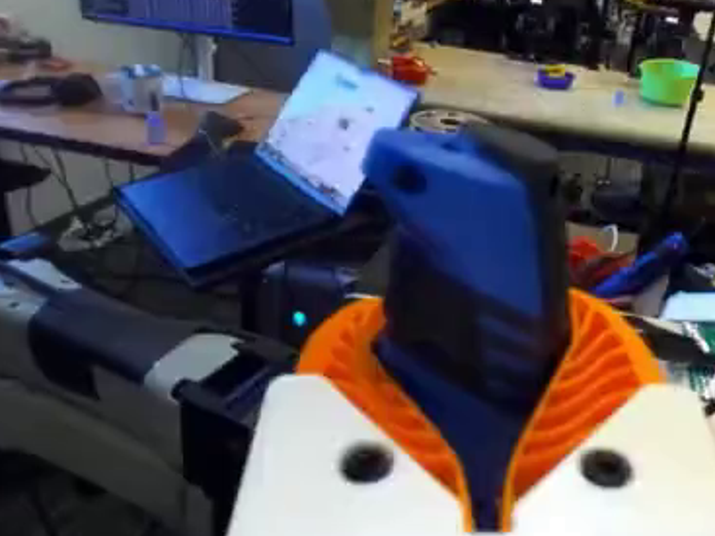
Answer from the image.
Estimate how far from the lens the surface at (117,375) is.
0.40 m

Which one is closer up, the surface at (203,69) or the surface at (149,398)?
the surface at (149,398)

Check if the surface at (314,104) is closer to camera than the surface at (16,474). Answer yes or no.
yes

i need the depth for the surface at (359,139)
1.09 m

